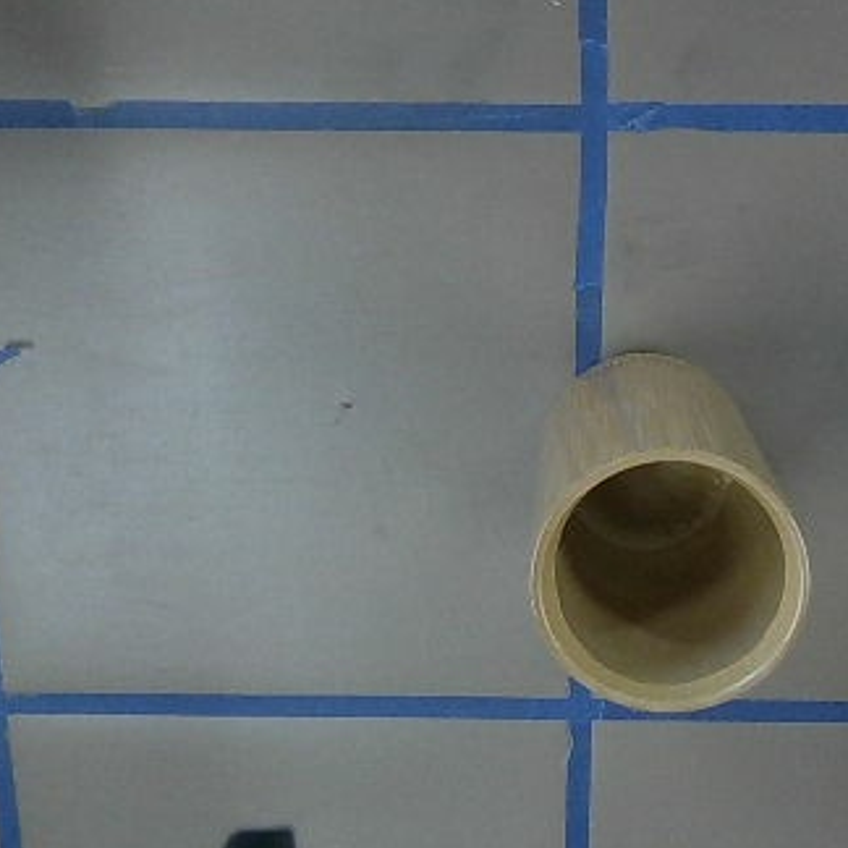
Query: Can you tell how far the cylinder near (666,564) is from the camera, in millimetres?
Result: It's about 457 mm away.
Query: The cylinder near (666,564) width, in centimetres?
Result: My estimate is 8 cm.
